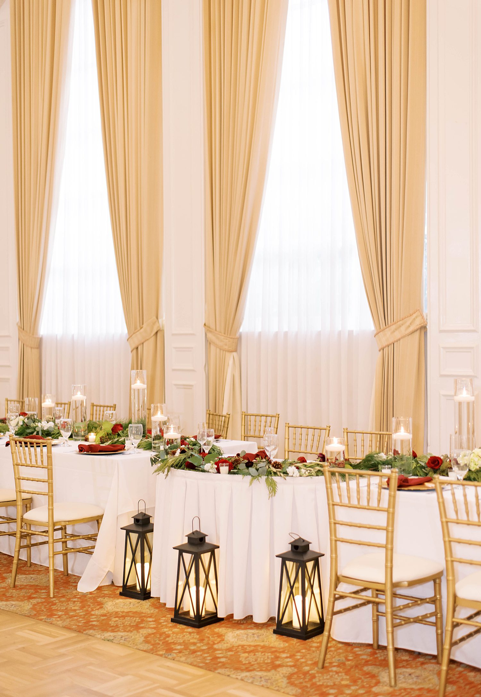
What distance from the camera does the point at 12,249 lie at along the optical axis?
1038 centimetres

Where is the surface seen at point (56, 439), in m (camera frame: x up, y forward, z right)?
(-0.70, 6.22, -1.42)

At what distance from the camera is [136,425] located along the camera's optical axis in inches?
219

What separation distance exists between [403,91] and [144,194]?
3097mm

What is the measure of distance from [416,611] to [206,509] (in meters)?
1.32

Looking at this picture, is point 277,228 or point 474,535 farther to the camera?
point 277,228

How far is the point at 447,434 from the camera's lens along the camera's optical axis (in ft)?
21.5

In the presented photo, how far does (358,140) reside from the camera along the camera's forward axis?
23.0 ft

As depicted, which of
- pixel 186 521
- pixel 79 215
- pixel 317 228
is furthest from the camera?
pixel 79 215

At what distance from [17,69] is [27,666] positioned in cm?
811

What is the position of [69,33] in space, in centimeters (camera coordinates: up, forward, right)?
(375, 957, -204)

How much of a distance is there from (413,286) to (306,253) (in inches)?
50.7

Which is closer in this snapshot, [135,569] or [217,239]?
[135,569]

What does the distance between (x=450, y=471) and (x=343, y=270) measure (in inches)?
127

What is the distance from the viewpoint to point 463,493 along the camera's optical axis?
3467 millimetres

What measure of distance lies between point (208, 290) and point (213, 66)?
7.33ft

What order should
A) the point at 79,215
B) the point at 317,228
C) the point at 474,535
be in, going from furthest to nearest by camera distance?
the point at 79,215, the point at 317,228, the point at 474,535

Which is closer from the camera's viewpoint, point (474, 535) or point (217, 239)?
point (474, 535)

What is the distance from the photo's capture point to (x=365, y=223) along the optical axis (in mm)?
6992

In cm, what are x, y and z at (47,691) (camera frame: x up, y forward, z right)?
(-156, 365, -88)

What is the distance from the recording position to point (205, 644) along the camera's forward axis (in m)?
4.20

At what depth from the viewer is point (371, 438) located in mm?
5461

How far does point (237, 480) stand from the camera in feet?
15.0
